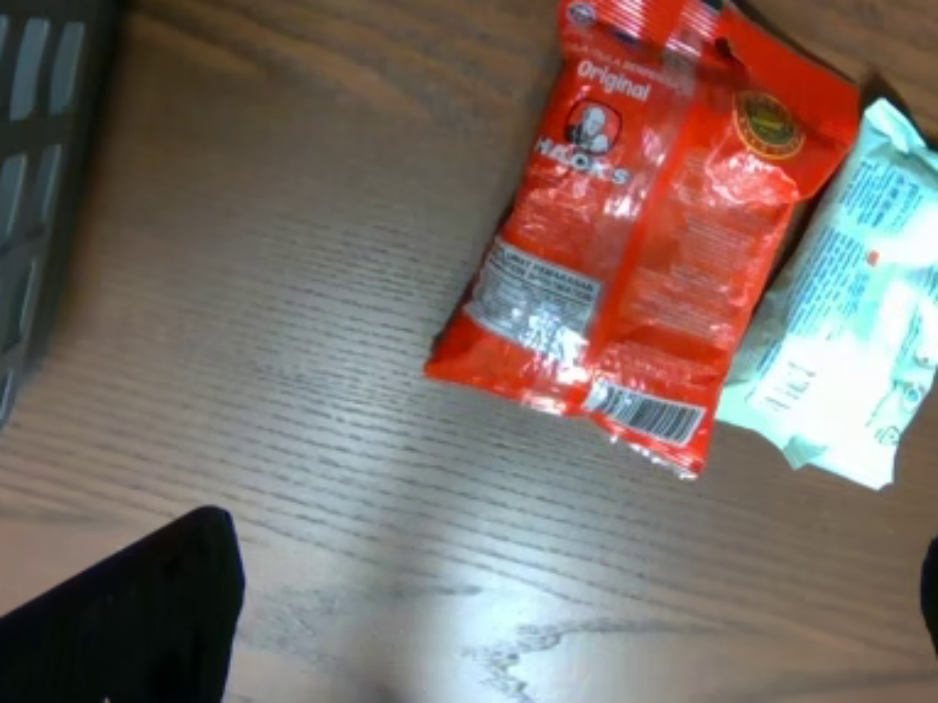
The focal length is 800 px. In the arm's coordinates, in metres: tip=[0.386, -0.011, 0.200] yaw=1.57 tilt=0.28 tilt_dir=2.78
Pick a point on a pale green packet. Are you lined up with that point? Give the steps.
Pale green packet: at (909, 255)
Spot straight below the gripper: (518, 271)
Gap right in the picture ~ 0.140 m
Gap up in the picture ~ 0.005 m
Picture right, in the arm's axes = (cos(yaw), sin(yaw)) = (cos(1.57), sin(1.57)) = (0.001, 1.000)
Picture up, in the arm's axes = (-sin(yaw), cos(yaw)) = (-1.000, 0.001)
Move = gap right * picture right + gap up * picture up = 0.140 * (0.001, 1.000) + 0.005 * (-1.000, 0.001) = (-0.005, 0.140) m
Target = tip + move = (0.386, -0.011) + (-0.005, 0.140) = (0.381, 0.129) m
Distance to move = sqrt((-0.005)**2 + 0.140**2) = 0.140 m
Lined up (within 0.02 m)? 0.140 >= 0.02, so no
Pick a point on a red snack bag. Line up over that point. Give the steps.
Red snack bag: at (699, 126)
Spot straight below the gripper: (518, 271)
Gap right in the picture ~ 0.058 m
Gap up in the picture ~ 0.049 m
Picture right, in the arm's axes = (cos(yaw), sin(yaw)) = (cos(1.57), sin(1.57)) = (0.001, 1.000)
Picture up, in the arm's axes = (-sin(yaw), cos(yaw)) = (-1.000, 0.001)
Move = gap right * picture right + gap up * picture up = 0.058 * (0.001, 1.000) + 0.049 * (-1.000, 0.001) = (-0.049, 0.058) m
Target = tip + move = (0.386, -0.011) + (-0.049, 0.058) = (0.337, 0.047) m
Distance to move = sqrt((-0.049)**2 + 0.058**2) = 0.076 m
Lined up before the move (within 0.02 m)? 0.076 >= 0.02, so no
